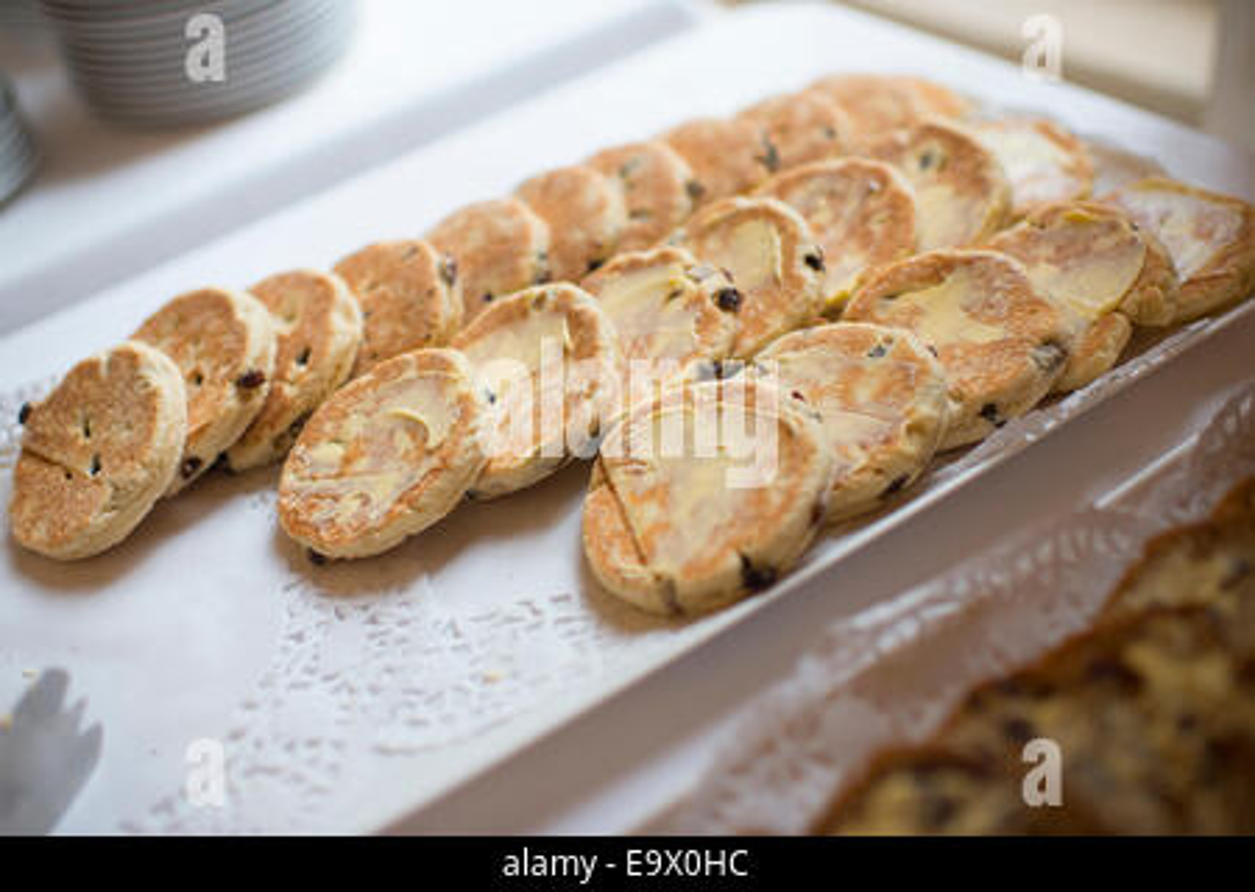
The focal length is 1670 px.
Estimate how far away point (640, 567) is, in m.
0.441
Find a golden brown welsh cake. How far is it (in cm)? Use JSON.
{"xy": [974, 333], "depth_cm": 47.8}
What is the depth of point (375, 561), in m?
0.478
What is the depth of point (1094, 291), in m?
0.487
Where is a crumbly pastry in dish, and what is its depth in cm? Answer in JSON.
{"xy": [704, 494], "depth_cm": 44.6}
